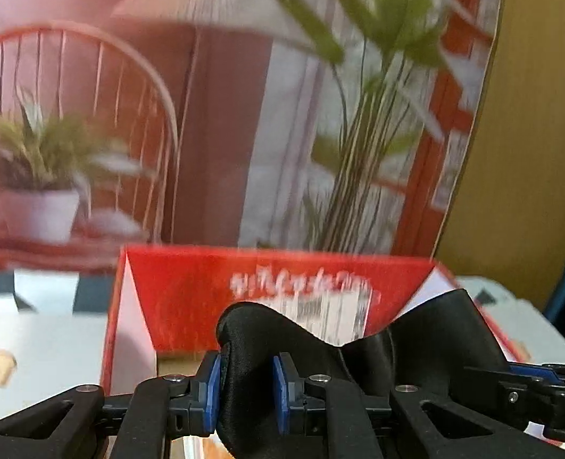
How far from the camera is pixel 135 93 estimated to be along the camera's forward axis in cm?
50.4

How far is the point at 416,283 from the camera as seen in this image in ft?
1.29

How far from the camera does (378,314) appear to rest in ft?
1.30

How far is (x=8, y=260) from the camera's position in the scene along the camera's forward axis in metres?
0.55

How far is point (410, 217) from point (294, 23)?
39.6 centimetres

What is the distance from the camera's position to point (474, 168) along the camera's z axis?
68.8 centimetres

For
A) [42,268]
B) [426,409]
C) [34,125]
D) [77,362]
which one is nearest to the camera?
[426,409]

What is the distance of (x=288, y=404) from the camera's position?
9.9cm

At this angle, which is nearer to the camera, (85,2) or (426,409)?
(426,409)

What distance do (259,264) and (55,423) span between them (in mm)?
266

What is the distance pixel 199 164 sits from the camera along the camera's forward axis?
1.909 feet

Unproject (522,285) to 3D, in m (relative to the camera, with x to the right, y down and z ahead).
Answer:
(0.506, 0.104, 0.718)

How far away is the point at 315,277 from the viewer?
357mm

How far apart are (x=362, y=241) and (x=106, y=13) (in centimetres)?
55.7

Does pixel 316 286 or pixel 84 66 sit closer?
pixel 316 286

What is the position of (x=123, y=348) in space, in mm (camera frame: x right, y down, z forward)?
(-102, 76, 233)

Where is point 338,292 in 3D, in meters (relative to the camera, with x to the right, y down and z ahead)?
(0.053, 0.058, 0.370)

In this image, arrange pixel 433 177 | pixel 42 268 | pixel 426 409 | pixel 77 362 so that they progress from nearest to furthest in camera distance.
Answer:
pixel 426 409
pixel 77 362
pixel 42 268
pixel 433 177

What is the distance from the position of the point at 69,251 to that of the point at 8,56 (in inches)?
12.81

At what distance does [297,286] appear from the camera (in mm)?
356

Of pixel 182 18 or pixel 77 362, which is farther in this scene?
pixel 182 18

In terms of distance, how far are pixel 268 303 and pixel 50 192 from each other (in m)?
0.40

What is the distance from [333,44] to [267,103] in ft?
0.44
